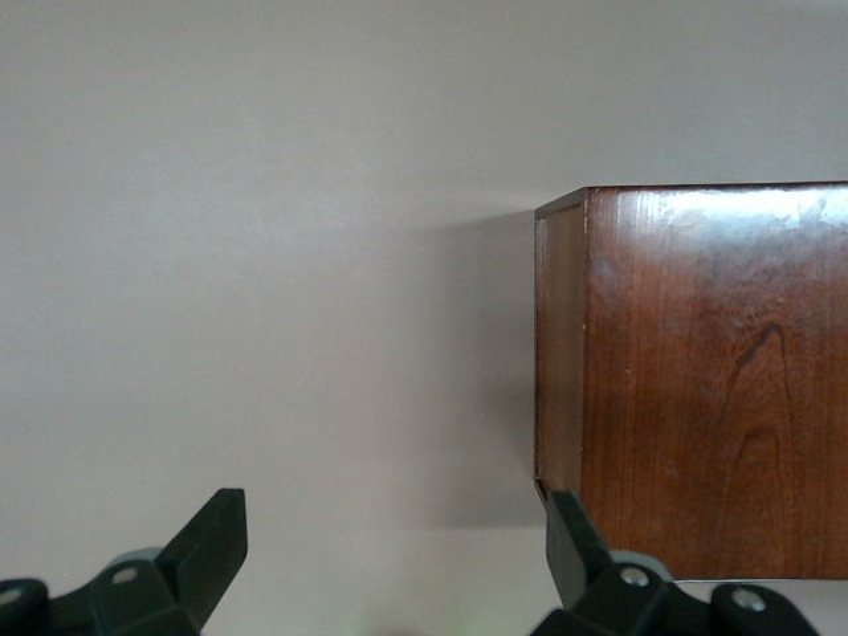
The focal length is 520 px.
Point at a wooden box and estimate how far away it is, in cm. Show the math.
Pixel: (693, 304)
Endpoints: (691, 187), (691, 577)
Apparent size = 577 − 187 = 390 px
Real size ≈ 33.6 cm
Distance from the camera = focal length × real size ÷ apparent size = 520 × 33.6 ÷ 390 = 44.8 cm
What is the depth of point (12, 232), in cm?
63.2
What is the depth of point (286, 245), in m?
0.63
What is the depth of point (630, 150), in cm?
60.8
